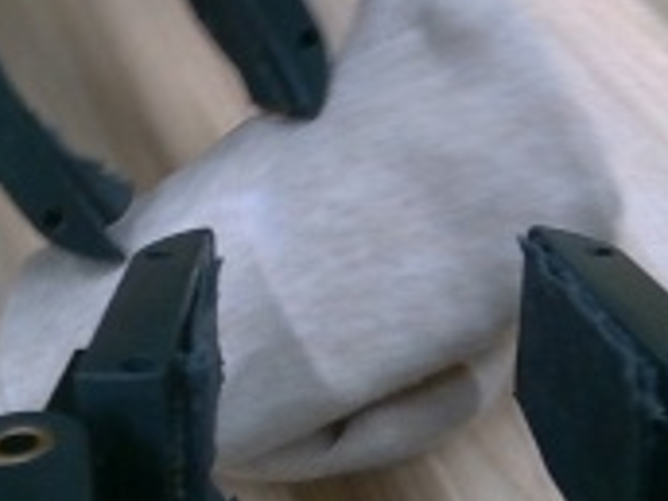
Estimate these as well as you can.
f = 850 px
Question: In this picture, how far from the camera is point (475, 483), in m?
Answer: ~0.132 m

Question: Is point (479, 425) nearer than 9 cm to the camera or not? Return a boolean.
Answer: False

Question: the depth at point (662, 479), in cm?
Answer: ~6.5 cm

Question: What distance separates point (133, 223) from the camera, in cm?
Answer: ~11.4 cm

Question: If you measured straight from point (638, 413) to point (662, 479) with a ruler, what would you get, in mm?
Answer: ~5 mm

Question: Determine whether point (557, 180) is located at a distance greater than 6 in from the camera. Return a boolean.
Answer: False

